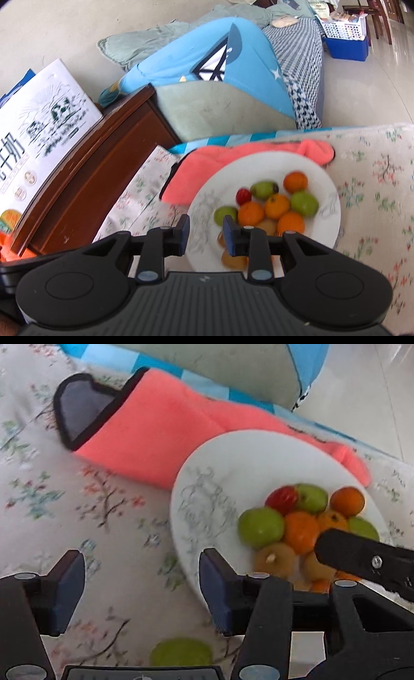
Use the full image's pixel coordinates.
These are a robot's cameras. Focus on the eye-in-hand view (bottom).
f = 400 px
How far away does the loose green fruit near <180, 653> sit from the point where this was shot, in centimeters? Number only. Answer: 21.2
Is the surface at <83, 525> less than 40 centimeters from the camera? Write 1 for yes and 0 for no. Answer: 1
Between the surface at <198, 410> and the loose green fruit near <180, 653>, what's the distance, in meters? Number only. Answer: 0.209
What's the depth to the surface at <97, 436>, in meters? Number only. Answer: 0.281
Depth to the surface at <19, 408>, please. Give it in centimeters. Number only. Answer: 30.2
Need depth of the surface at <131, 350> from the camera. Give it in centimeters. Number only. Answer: 43.8
